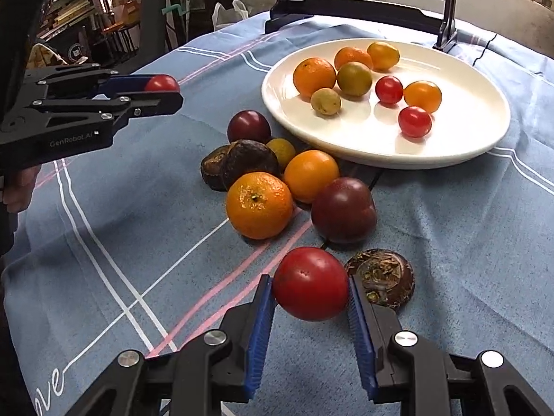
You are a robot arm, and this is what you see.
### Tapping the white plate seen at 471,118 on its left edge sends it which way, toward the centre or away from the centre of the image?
away from the centre

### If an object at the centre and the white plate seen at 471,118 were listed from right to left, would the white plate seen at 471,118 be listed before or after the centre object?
before

